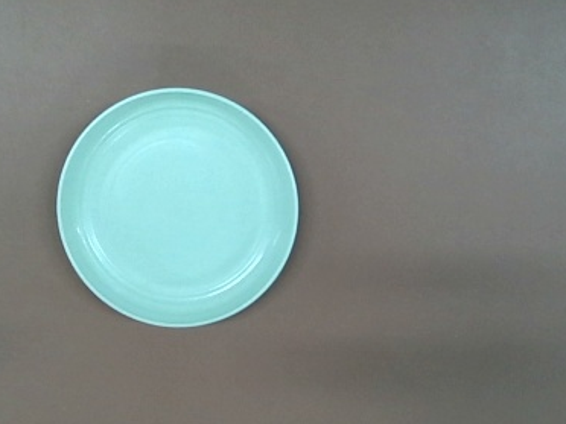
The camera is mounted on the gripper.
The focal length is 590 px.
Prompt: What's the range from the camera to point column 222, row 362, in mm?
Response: 528 mm

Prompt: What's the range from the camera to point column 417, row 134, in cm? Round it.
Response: 52 cm

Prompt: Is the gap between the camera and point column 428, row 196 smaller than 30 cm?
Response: no

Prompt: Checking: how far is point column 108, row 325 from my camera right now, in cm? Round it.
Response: 51 cm

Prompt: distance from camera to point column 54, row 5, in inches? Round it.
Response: 19 in

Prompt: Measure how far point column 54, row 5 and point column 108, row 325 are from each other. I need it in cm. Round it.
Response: 28 cm

